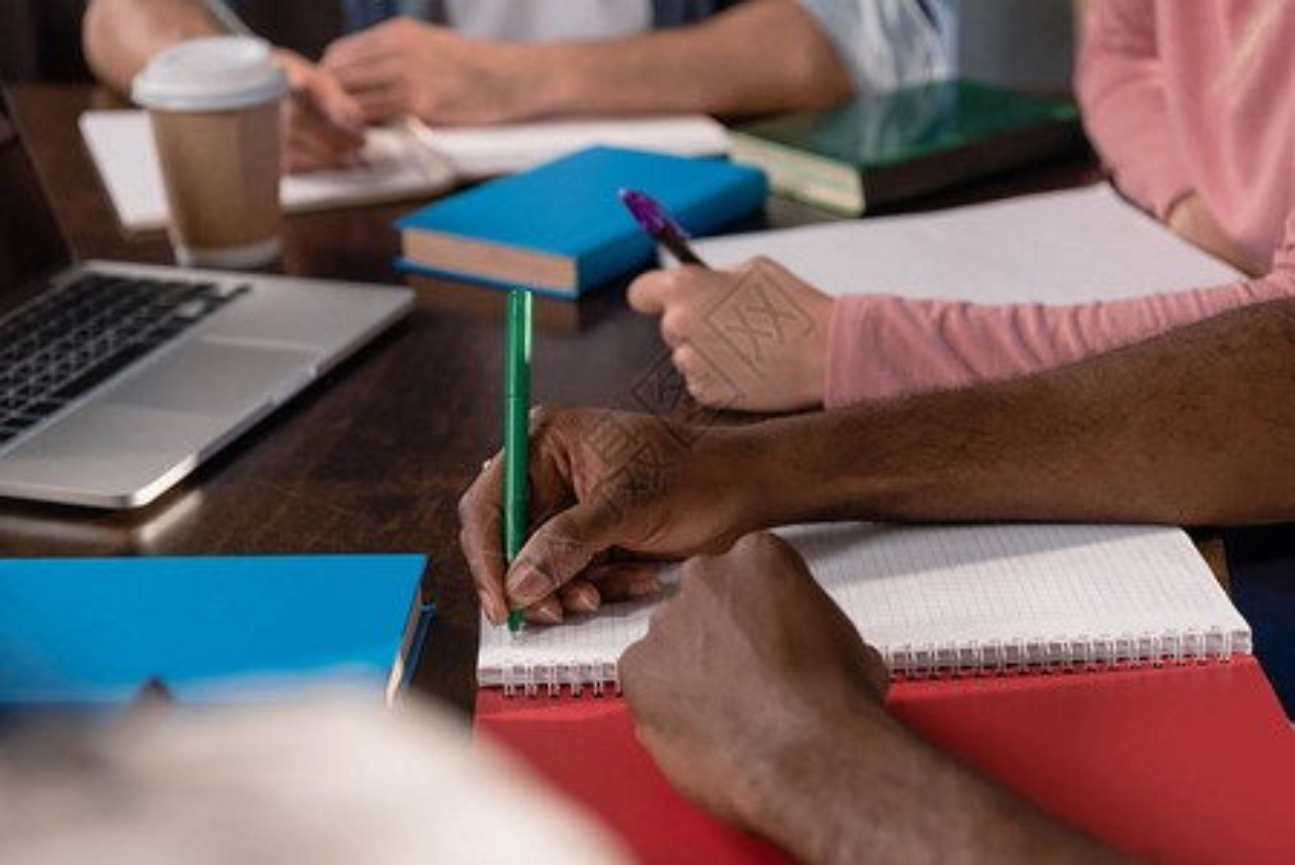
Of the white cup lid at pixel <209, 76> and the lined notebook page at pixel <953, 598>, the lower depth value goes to the lined notebook page.
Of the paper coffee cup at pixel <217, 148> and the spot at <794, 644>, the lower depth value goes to the spot at <794, 644>.
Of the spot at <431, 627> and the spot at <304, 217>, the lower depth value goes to the spot at <431, 627>.
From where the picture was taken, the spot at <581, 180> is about 4.4 feet away.
